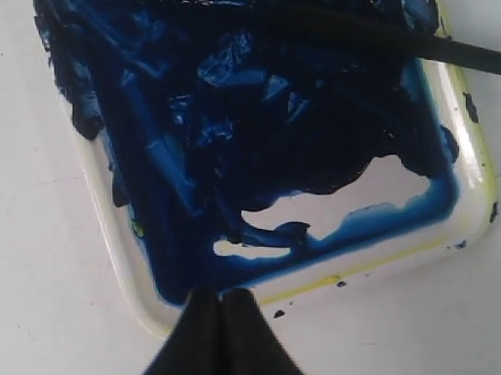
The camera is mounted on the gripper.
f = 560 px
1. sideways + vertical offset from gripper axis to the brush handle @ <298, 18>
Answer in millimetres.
right: 41, up: 49
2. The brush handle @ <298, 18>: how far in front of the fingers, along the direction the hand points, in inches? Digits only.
7.7
